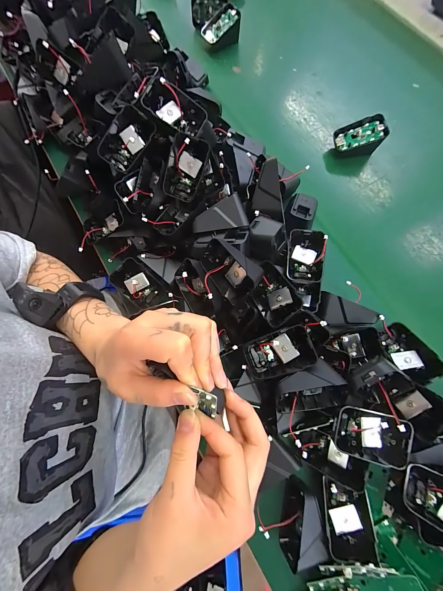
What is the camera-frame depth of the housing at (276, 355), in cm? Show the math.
Opposite edges: (247, 365), (312, 343)
Actual span parallel to the image plane ≈ 7.4 cm
Span in pixels = √((312 − 247)² + (365 − 343)²) = 69 px
Focal length ≈ 240 px
Depth = focal length × actual span ÷ span in pixels = 240 × 7.4 ÷ 69 = 25.7 cm
